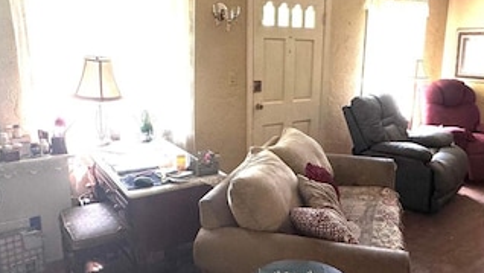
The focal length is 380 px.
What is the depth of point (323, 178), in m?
2.295
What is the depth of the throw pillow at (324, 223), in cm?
170.0
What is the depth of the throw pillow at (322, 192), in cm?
204.9
